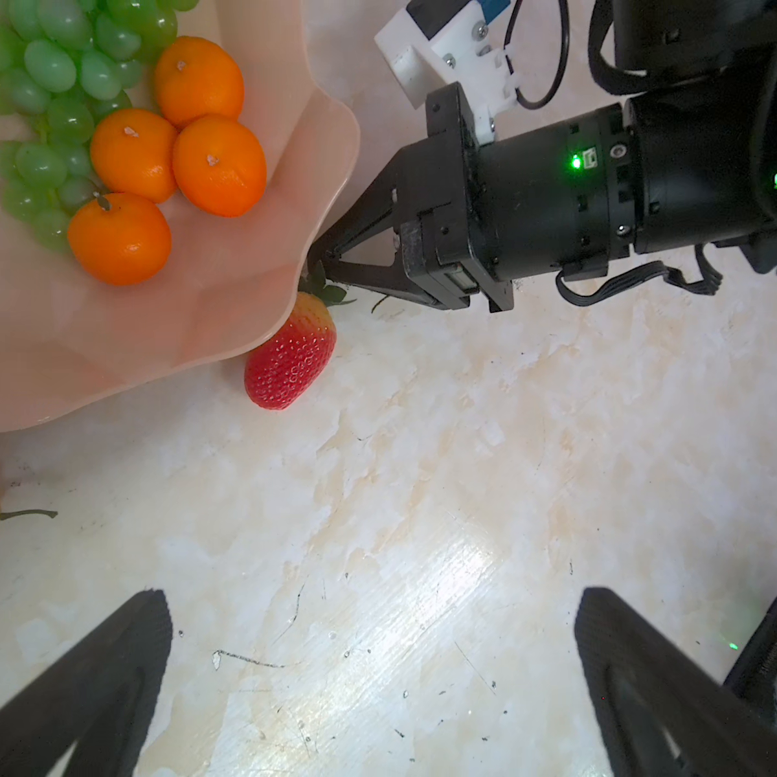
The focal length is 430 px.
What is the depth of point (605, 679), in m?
0.084
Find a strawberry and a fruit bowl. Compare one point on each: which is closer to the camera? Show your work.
Strawberry: at (292, 354), depth ≈ 21.5 cm
Fruit bowl: at (11, 377), depth ≈ 15.9 cm
Compare the depths: 15.9 < 21.5
Closer to the camera: fruit bowl
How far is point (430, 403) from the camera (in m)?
0.265
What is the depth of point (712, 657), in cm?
29.8
